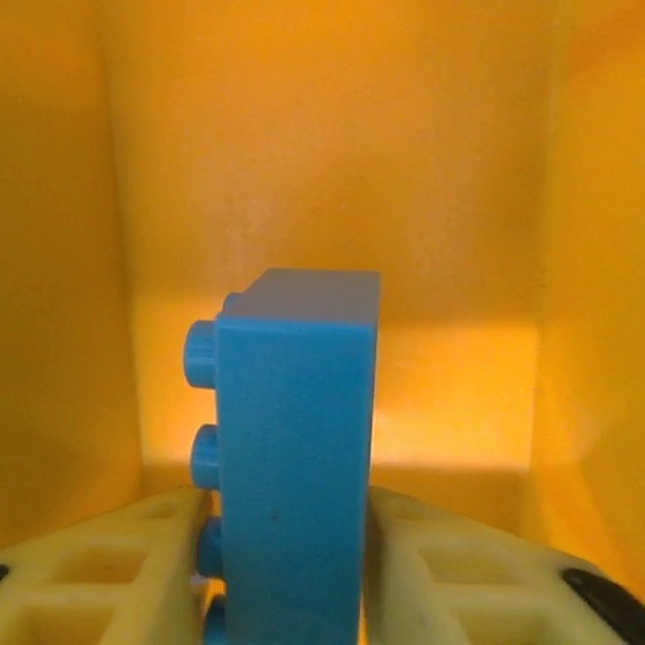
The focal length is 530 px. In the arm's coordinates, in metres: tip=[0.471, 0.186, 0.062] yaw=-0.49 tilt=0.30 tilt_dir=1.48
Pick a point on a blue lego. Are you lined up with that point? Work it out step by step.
Blue lego: pixel (285, 355)
Spot straight below the gripper: (285, 511)
Gap right in the picture ≈ 0.004 m
Gap up in the picture ≈ 0.036 m
Picture right, in the arm's axes = (cos(yaw), sin(yaw)) = (cos(-0.49), sin(-0.49)) = (0.882, -0.471)
Picture up, in the arm's axes = (-sin(yaw), cos(yaw)) = (0.471, 0.882)
Move = gap right · picture right + gap up · picture up = 0.004 · (0.882, -0.471) + 0.036 · (0.471, 0.882) = (0.020, 0.030) m
Goal = tip + move = (0.471, 0.186) + (0.020, 0.030) = (0.491, 0.216) m
Length of the move = √(0.020² + 0.030²) = 0.036 m
Lined up (within 0.02 m)? 0.036 ≥ 0.02, so no
